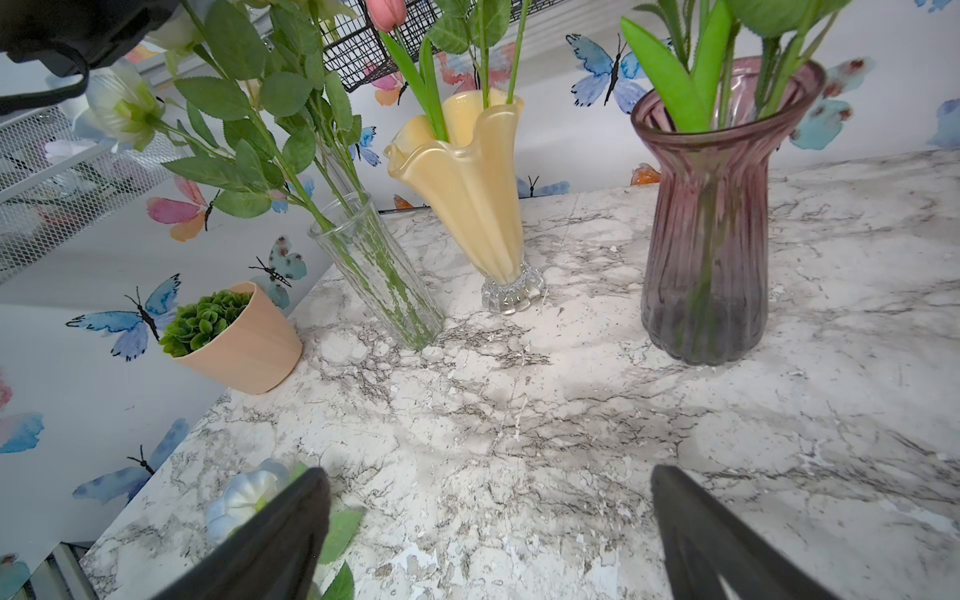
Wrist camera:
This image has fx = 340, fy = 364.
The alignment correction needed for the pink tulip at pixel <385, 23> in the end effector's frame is 10.1cm to the left and 16.7cm up.
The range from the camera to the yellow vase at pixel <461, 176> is 30.4cm.
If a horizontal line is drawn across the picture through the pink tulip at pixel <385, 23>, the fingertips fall below it.
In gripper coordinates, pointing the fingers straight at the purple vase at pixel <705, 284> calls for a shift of 17.3cm to the right and 2.1cm down.
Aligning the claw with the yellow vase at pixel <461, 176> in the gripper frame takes 2.1cm to the left and 4.4cm up.
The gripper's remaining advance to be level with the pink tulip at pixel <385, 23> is 34.9cm.
